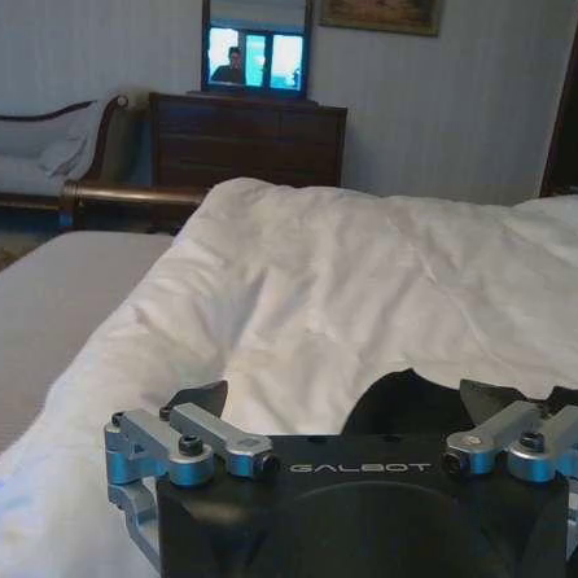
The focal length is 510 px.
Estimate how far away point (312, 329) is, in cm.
68.8
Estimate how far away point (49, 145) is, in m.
3.301
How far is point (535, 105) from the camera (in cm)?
359.7
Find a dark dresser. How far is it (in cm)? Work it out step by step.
Location: (209, 140)
Edge pixels: (152, 139), (342, 139)
Apparent size = 342 - 152 = 190 px
Physical size ~ 114.0 cm
Depth = focal length * physical size / apparent size = 510 * 114.0 / 190 = 306.0 cm
